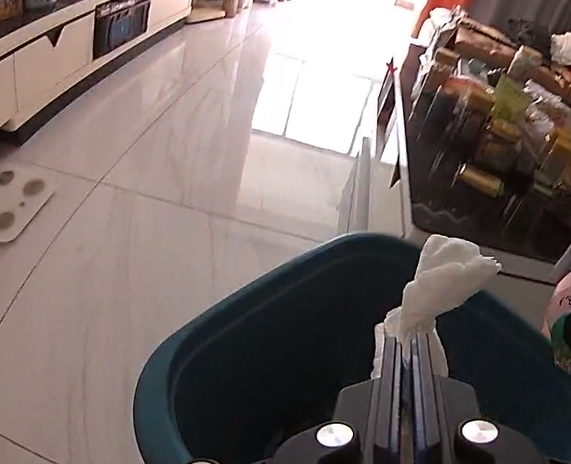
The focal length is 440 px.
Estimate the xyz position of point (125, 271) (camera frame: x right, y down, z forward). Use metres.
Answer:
(-0.419, 0.097, 1.064)

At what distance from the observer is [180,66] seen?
2046mm

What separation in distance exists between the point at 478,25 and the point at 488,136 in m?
2.081

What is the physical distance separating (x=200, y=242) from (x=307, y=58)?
1.652 meters

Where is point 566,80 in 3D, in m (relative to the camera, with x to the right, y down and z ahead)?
(1.583, -0.921, 2.032)

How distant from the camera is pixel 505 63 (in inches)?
69.97

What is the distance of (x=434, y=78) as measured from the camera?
3.903 ft

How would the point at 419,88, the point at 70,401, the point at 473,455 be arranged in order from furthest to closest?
the point at 419,88
the point at 70,401
the point at 473,455

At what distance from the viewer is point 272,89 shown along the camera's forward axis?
6.697ft

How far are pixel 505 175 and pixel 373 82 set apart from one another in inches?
63.17

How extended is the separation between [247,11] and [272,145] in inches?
74.26

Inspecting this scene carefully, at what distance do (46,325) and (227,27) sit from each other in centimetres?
231.6

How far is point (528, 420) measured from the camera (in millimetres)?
233

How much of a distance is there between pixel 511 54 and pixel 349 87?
886 millimetres

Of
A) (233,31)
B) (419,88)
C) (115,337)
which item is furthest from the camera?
(233,31)

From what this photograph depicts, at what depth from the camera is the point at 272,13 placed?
10.031ft

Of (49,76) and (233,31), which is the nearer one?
(49,76)

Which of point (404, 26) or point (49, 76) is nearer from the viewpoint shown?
point (49, 76)

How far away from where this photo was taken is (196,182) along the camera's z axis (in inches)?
54.99

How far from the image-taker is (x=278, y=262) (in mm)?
1201

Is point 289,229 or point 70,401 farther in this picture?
point 289,229

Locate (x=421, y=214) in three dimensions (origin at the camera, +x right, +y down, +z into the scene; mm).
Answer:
(257, -34, 794)

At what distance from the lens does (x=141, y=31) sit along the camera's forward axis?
1976 millimetres
